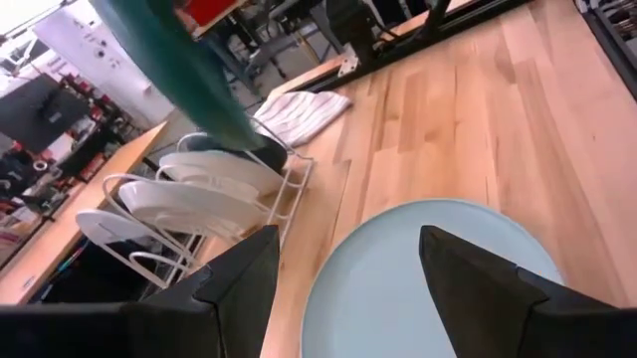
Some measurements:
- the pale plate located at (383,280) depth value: 38 cm.
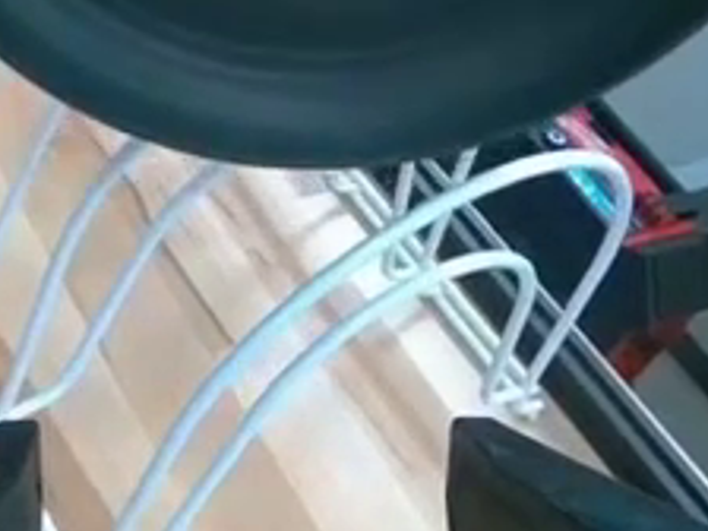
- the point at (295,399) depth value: 44 cm.
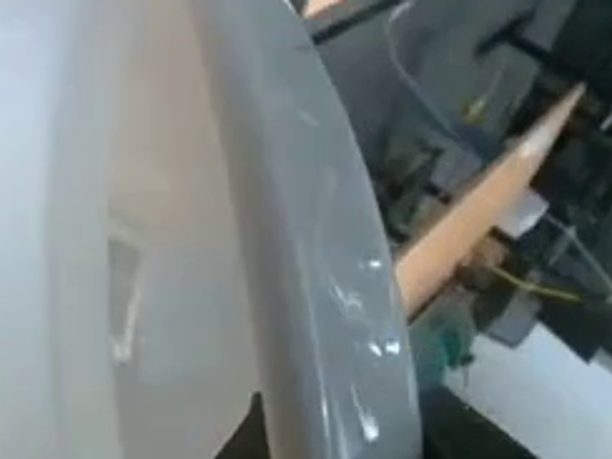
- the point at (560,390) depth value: 439 cm.
